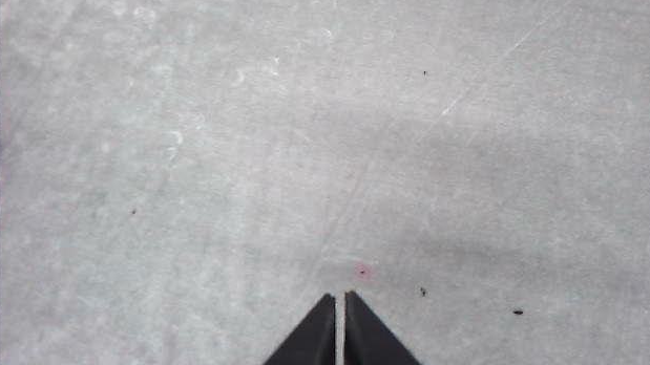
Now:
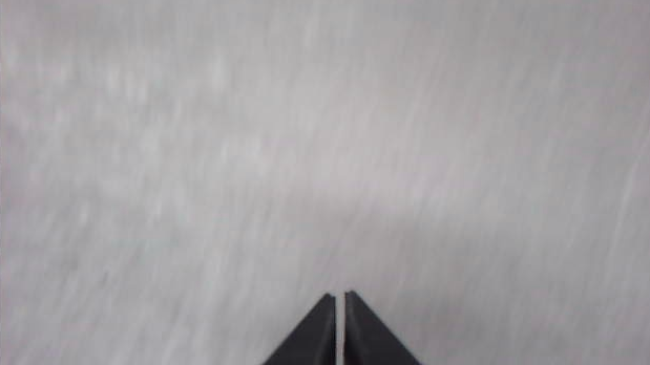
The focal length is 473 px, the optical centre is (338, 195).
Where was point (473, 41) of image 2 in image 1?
out of view
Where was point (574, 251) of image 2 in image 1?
[627, 157]
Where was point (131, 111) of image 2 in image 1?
[141, 35]
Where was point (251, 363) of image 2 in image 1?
[283, 286]
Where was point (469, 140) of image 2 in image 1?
[509, 40]
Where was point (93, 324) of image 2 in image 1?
[126, 254]
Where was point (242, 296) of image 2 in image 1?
[270, 221]
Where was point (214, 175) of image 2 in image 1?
[233, 98]
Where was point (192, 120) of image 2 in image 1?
[205, 39]
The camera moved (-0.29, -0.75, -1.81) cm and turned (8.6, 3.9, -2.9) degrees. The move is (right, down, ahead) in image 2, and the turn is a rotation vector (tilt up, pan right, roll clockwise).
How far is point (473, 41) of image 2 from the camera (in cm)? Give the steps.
In image 1: out of view, so can't triangulate
Depth by eye ≈ 42.1 cm
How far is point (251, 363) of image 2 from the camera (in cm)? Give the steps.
In image 1: (283, 286)
Lens distortion: small
Corrected for the turn = (283, 286) rotated by (-8.6, -3.9, 2.9) degrees = (240, 360)
Parallax in x = 240 − 251 = -11 px
Pixels from centre = 240 − 338 = -98 px
Depth = (focal length × move right − pixels from centre × move ahead) / parallax = (473 × (-0.29) − (-98) × (-1.81)) / (-11) = (-137.17 − 177.38) / (-11) = -314.55 / (-11) = 28.6 cm
